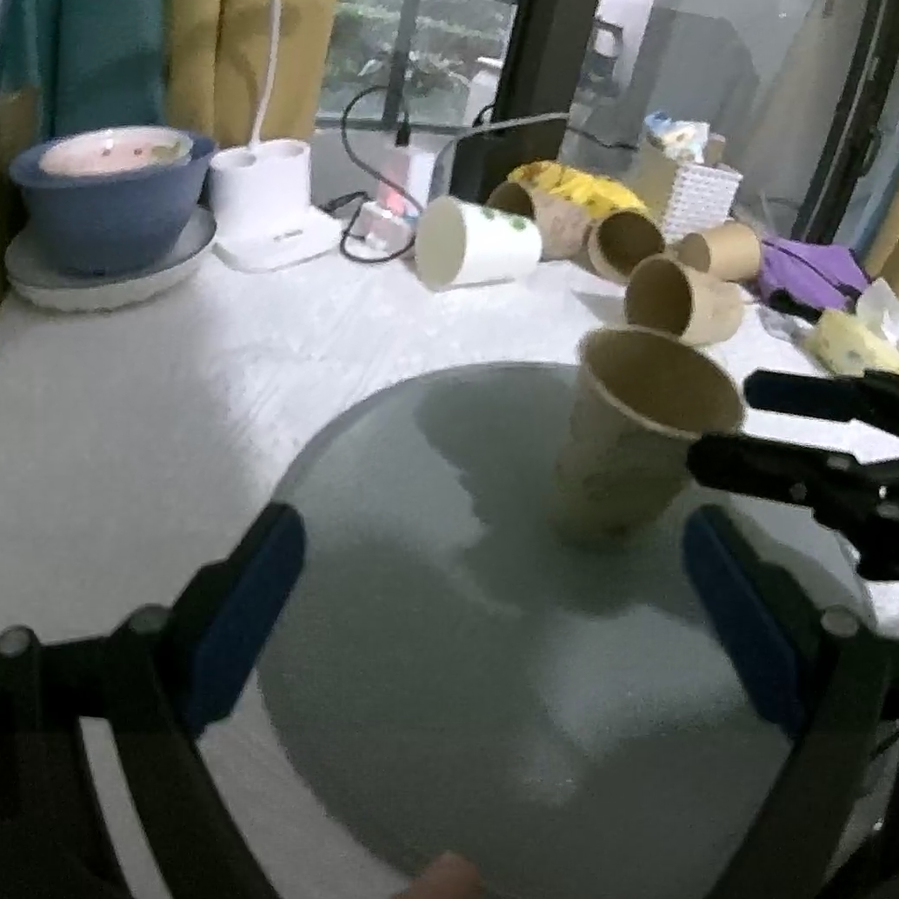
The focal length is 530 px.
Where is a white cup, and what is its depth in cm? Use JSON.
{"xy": [466, 245], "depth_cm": 36.7}
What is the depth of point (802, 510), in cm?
27.4
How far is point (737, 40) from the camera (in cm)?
67.4
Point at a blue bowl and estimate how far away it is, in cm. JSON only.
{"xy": [113, 222], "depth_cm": 26.4}
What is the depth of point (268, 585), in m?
0.092
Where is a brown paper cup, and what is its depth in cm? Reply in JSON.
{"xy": [678, 300], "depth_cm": 40.1}
